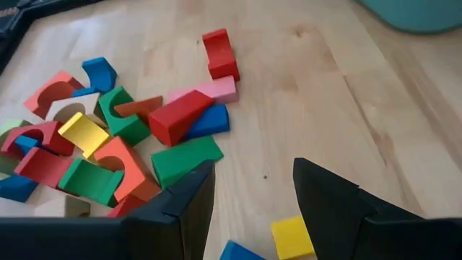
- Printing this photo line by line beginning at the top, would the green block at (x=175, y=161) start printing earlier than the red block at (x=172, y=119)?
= no
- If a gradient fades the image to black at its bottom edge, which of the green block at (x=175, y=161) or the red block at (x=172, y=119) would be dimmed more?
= the green block
